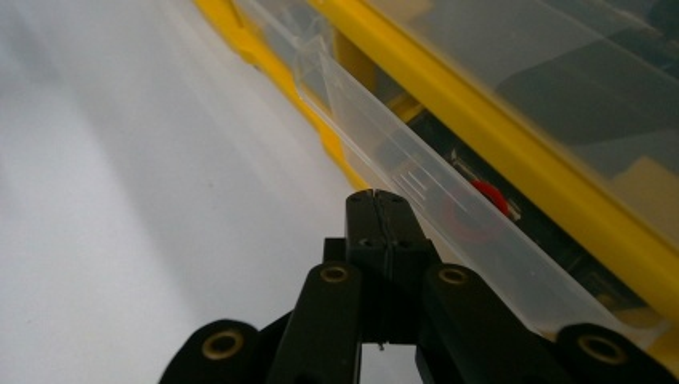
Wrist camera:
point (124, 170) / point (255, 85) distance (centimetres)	10
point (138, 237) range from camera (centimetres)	21
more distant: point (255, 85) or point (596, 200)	point (255, 85)
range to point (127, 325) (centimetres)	19
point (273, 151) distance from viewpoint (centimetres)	22
